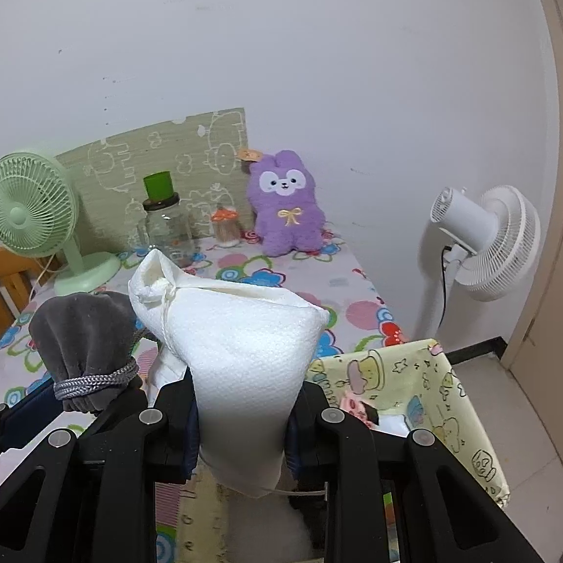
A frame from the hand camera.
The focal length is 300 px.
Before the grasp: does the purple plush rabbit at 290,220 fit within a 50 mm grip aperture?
No.
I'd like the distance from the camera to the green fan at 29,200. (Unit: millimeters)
411 mm.
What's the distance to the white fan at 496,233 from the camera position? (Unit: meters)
0.474 m.
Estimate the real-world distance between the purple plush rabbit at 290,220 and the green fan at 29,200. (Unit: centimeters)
47.3 cm.
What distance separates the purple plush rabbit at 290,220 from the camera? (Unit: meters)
0.540 m.
